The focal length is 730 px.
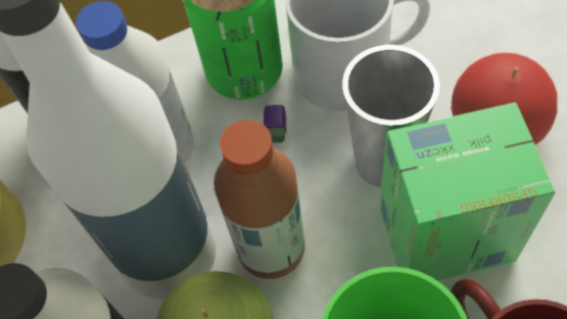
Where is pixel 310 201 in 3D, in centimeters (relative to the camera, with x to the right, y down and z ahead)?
(2.2, 3.3, 58.0)

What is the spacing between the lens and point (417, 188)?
0.447 m

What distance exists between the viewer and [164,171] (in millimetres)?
417

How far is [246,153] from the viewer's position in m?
0.419

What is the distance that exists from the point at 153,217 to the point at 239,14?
0.177 meters

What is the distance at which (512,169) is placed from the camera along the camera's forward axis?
448 millimetres

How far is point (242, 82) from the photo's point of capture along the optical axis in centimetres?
60.3

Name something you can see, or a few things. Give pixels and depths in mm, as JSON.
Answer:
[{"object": "mug", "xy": [341, 13], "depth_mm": 629}, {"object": "bottle", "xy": [99, 136], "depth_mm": 371}, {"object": "cup", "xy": [386, 97], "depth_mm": 553}]

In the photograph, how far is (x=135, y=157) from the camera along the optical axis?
38.8cm

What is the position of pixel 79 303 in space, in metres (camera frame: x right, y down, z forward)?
(-0.114, 0.081, 0.410)

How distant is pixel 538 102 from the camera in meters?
0.529

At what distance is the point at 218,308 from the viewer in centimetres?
46.5

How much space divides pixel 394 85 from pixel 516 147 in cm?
11.7
